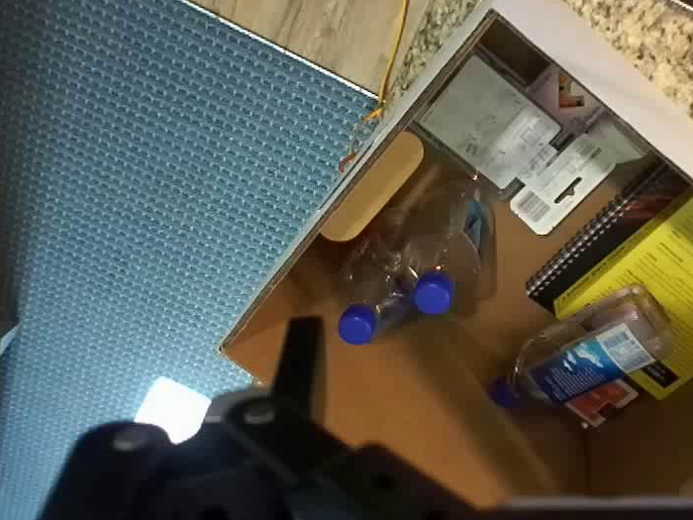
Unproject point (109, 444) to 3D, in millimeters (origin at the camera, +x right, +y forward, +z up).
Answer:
(-34, 106, -26)

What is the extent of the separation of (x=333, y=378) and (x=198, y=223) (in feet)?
4.633

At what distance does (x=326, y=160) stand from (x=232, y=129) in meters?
0.241

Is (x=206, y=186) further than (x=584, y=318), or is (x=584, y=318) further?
(x=206, y=186)

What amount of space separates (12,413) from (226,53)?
1.557 meters

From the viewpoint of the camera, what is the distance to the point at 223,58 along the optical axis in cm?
169.5

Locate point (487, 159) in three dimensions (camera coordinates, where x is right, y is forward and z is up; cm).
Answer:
(13.1, 66.6, 9.2)

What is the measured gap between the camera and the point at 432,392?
0.663 metres

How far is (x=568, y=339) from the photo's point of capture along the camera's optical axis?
0.684 metres

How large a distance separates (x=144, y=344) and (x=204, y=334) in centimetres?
21.3

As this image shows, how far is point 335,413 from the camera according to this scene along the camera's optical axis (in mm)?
563

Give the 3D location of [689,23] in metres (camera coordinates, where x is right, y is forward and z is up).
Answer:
(0.291, 0.604, 0.201)

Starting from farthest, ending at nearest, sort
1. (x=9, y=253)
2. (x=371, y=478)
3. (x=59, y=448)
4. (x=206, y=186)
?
(x=59, y=448), (x=9, y=253), (x=206, y=186), (x=371, y=478)

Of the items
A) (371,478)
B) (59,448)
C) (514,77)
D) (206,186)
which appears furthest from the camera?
(59,448)

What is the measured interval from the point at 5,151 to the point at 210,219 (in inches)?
22.85

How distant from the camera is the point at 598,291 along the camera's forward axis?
2.224 ft

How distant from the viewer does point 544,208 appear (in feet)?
2.203

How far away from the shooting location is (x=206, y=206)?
190.9 cm

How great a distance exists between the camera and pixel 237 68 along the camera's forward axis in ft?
5.577

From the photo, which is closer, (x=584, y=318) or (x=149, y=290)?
(x=584, y=318)

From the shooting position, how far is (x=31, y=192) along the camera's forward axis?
2.039 meters

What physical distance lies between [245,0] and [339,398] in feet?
4.087

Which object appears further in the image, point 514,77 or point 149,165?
point 149,165
